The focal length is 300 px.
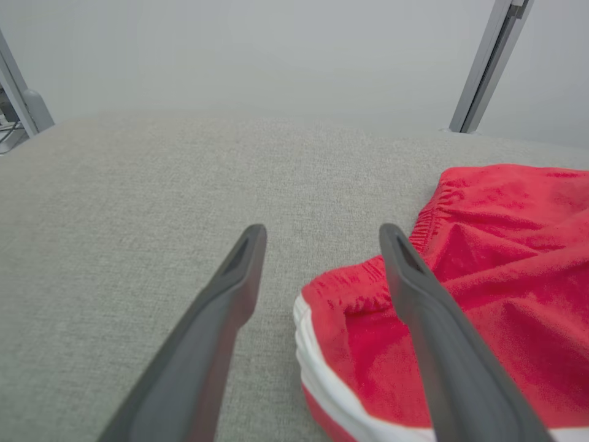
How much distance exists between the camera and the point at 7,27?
644mm

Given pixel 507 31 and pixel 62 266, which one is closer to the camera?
pixel 62 266

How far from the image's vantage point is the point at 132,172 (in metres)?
0.279

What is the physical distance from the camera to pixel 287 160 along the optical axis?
0.290m

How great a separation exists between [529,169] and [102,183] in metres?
0.362

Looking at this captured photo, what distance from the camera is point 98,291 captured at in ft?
0.618

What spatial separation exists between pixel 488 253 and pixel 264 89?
0.602 meters

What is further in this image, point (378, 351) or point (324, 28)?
point (324, 28)

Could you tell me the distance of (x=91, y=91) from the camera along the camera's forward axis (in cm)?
71.6

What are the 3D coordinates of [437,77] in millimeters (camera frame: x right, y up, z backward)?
(286, 290, -563)

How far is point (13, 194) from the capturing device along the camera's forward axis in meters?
0.263

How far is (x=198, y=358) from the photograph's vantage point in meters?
0.065

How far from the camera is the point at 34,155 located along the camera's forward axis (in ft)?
1.033

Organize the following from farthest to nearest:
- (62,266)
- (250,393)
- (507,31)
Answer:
(507,31)
(62,266)
(250,393)

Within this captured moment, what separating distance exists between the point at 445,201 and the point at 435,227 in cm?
2.7

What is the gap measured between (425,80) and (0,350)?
2.231 feet

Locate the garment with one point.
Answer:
(542,289)

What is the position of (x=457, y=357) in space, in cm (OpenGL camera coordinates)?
(3.3, -2.8, -5.7)
